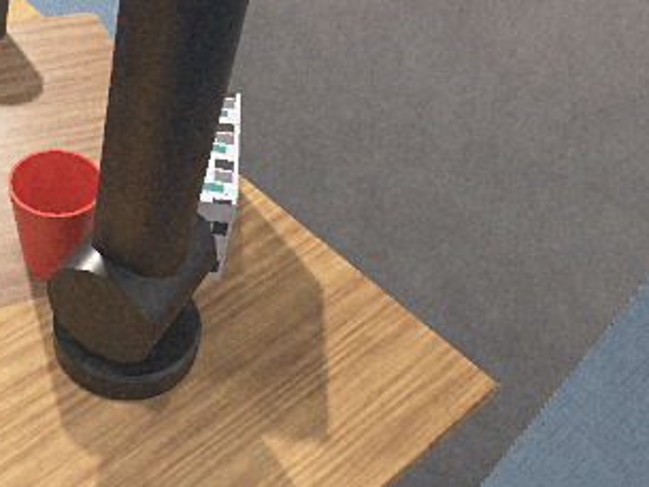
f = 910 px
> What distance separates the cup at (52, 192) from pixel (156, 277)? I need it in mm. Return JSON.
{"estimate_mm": 199}
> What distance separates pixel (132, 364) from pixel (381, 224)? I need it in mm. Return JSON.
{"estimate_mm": 629}
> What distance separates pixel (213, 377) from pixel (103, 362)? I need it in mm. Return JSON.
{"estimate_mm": 105}
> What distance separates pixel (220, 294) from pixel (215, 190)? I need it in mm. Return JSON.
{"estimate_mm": 109}
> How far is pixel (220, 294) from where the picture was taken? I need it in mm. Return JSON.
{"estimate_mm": 842}
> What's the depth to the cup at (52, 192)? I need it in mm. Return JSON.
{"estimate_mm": 804}
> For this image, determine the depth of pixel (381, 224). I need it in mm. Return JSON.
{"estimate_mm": 1297}
